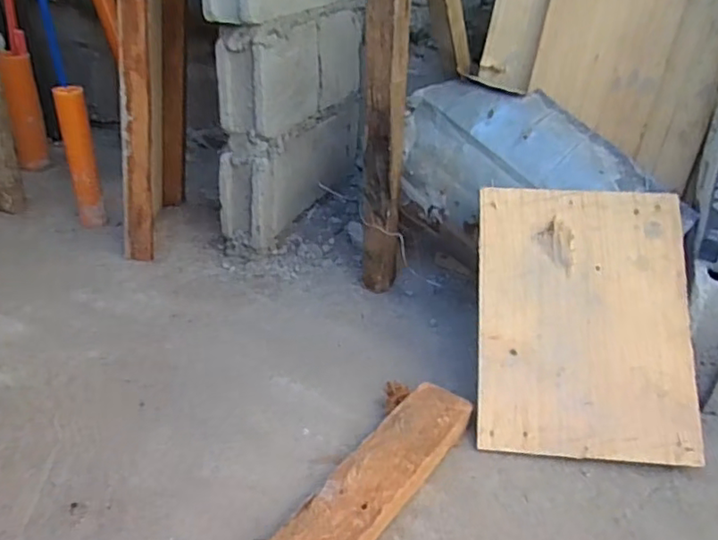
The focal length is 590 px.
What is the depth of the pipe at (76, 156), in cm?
127.0
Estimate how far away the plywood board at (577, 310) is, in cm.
86.4
